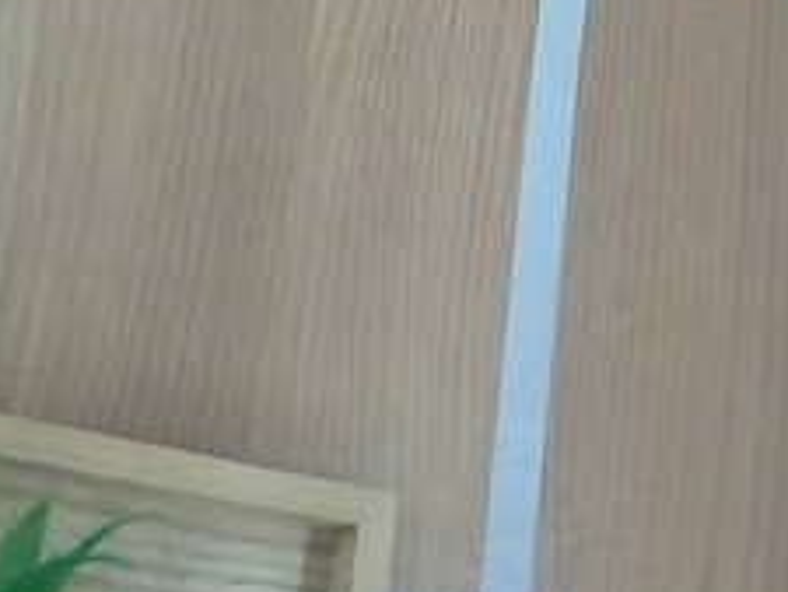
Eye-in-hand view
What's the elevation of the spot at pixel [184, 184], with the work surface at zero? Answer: 0.0 cm.
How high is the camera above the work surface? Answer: 28.4 cm.
